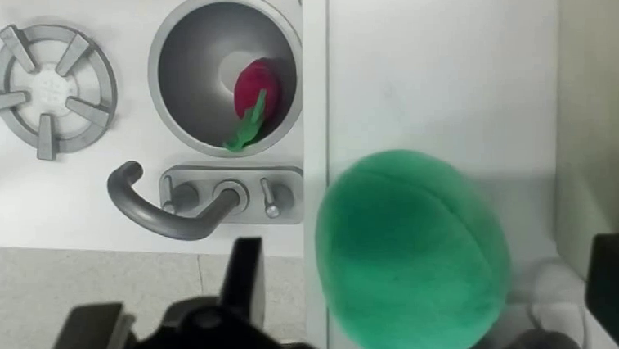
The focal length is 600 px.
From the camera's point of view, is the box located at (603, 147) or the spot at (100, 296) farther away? spot at (100, 296)
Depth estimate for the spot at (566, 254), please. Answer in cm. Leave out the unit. 20.5
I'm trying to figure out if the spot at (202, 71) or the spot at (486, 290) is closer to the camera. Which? spot at (486, 290)
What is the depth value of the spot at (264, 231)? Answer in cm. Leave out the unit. 62.5
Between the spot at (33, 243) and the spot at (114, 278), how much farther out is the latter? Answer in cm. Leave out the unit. 49.2
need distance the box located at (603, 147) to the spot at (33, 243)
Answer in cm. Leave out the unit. 64.8
